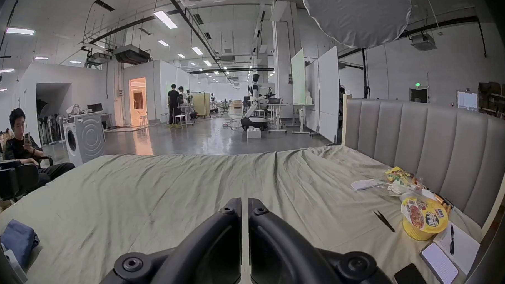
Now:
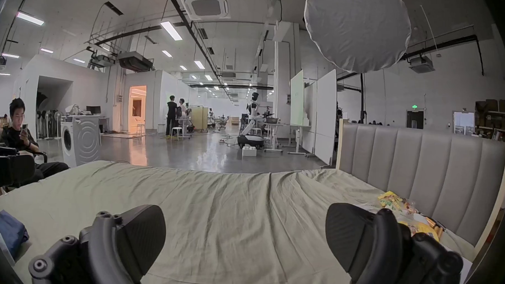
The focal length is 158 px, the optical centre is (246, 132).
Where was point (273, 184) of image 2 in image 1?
[280, 162]
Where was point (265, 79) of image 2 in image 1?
[264, 60]
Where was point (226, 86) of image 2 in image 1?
[226, 70]
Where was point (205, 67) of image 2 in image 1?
[203, 52]
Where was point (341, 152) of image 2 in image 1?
[346, 128]
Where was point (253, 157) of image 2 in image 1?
[258, 139]
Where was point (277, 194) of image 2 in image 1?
[284, 172]
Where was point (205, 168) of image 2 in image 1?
[211, 152]
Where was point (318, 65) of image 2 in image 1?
[318, 43]
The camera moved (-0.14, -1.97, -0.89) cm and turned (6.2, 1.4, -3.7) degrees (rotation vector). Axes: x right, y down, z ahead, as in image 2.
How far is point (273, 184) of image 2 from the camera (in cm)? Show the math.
Match in image 1: (280, 162)
Lens distortion: small
Corrected for the turn = (280, 162) rotated by (-6.2, -1.4, 3.7) degrees = (274, 182)
Shift in y = 182 − 184 = -2 px, too small to triangulate
Depth ≈ 82.1 cm
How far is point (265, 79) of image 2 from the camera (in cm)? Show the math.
Match in image 1: (264, 60)
Lens distortion: too large to triangulate
Depth ≈ 764.0 cm
